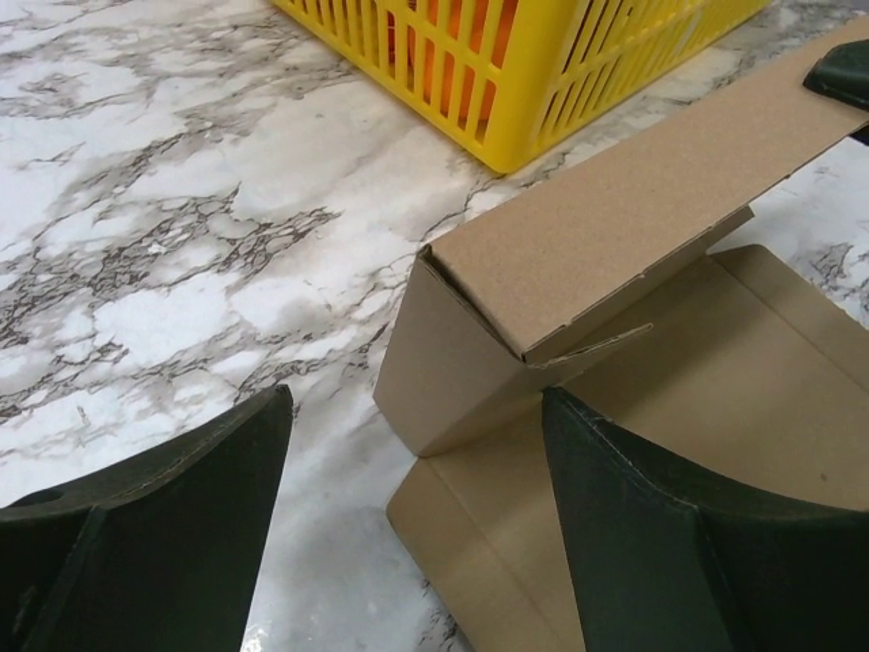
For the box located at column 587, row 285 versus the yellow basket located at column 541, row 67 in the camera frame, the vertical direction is down.
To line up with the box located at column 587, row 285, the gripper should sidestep right.
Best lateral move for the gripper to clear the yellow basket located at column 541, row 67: left.
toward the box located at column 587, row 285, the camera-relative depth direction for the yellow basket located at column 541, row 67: closer
